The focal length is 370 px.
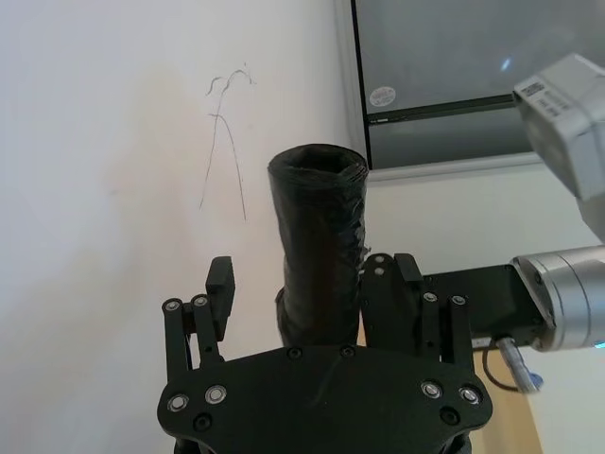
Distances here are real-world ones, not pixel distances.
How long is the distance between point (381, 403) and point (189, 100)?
0.240 m

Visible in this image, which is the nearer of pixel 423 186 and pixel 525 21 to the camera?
pixel 423 186

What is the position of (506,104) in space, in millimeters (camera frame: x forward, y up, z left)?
(1184, 398, -657)

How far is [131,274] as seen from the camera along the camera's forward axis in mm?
219

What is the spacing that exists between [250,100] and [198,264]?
183 millimetres

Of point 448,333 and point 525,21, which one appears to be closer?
point 448,333

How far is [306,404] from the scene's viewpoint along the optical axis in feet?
0.355

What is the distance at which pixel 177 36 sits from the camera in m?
0.251

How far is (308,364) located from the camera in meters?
0.122

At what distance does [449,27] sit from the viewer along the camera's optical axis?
3.564 ft

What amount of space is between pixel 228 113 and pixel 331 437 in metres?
0.289

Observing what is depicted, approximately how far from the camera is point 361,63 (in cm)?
118.3

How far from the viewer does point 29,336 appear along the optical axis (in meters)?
0.158

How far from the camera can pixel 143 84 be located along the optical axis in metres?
0.220

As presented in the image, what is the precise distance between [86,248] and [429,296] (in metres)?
0.165

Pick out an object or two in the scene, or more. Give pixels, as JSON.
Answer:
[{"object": "garbage bag", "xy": [319, 246]}]

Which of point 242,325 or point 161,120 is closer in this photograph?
point 161,120

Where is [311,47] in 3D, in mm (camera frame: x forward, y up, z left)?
(646, 315, -17)
